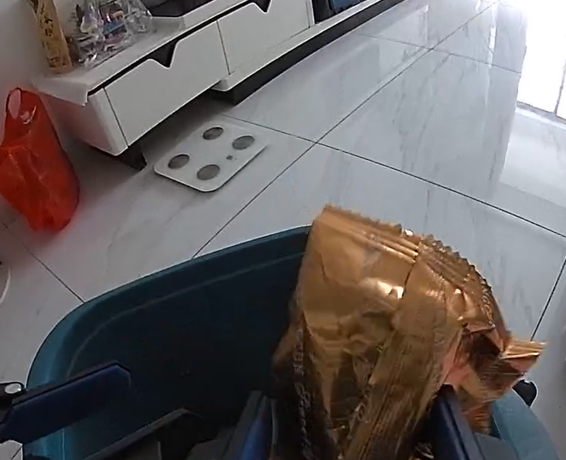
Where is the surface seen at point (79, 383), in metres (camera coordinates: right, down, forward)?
(-0.077, 0.054, 0.157)

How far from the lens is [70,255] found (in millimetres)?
1251

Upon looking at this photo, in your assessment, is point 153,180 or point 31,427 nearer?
point 31,427

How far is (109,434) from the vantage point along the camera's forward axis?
21.5 centimetres

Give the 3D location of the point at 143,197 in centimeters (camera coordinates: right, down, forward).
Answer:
(-41.5, -10.3, 136.7)

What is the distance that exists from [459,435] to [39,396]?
0.136 m

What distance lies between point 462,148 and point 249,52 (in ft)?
2.665

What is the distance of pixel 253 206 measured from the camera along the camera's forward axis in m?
1.253

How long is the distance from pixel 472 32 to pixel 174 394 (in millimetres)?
2150

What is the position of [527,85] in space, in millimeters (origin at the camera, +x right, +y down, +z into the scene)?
(900, -578, 1573)

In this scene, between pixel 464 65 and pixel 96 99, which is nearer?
pixel 96 99

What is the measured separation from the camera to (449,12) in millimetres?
2127

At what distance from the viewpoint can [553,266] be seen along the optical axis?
975 mm

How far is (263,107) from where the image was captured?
5.305 feet

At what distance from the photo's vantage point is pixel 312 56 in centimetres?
187.1

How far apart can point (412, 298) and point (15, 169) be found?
1.305 meters

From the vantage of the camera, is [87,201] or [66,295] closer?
[66,295]

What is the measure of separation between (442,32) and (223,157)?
122.7 centimetres

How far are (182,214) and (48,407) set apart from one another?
115.1 cm

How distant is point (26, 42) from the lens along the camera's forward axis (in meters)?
1.294

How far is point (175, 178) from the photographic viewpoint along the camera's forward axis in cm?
139.7

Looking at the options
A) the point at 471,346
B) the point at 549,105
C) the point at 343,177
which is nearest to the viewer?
the point at 471,346

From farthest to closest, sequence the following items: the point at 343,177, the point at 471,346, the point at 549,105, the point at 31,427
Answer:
the point at 549,105
the point at 343,177
the point at 31,427
the point at 471,346
